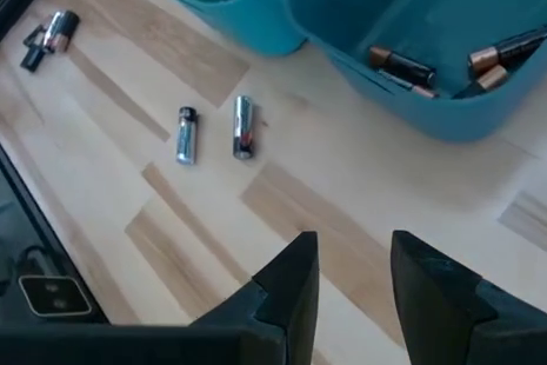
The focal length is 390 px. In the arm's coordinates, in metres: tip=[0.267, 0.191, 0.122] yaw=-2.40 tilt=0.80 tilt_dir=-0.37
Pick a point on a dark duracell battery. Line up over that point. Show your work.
Dark duracell battery: pixel (402, 67)
Going straight down, the gripper lands at: (424, 285)
Gap right in the picture ≈ 0.001 m
Gap up in the picture ≈ 0.139 m
Picture right, in the arm's axes = (cos(yaw), sin(yaw)) = (cos(-2.40), sin(-2.40)) = (-0.737, -0.675)
Picture up, in the arm's axes = (-sin(yaw), cos(yaw)) = (0.675, -0.737)
Move = gap right × picture right + gap up × picture up = 0.001 × (-0.737, -0.675) + 0.139 × (0.675, -0.737) = (0.093, -0.103) m
Target = tip + move = (0.267, 0.191) + (0.093, -0.103) = (0.360, 0.088) m
Length of the move = √(0.093² + (-0.103)²) = 0.139 m
Lined up before the move (within 0.02 m)? 0.139 ≥ 0.02, so no
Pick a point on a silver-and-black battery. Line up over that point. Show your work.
Silver-and-black battery: pixel (188, 115)
Going straight down, the gripper lands at: (424, 285)
Gap right in the picture ≈ -0.176 m
Gap up in the picture ≈ 0.142 m
Picture right, in the arm's axes = (cos(yaw), sin(yaw)) = (cos(-2.40), sin(-2.40)) = (-0.737, -0.675)
Picture up, in the arm's axes = (-sin(yaw), cos(yaw)) = (0.675, -0.737)
Move = gap right × picture right + gap up × picture up = -0.176 × (-0.737, -0.675) + 0.142 × (0.675, -0.737) = (0.226, 0.014) m
Target = tip + move = (0.267, 0.191) + (0.226, 0.014) = (0.493, 0.205) m
Length of the move = √(0.226² + 0.014²) = 0.226 m
Lined up before the move (within 0.02 m)? 0.226 ≥ 0.02, so no
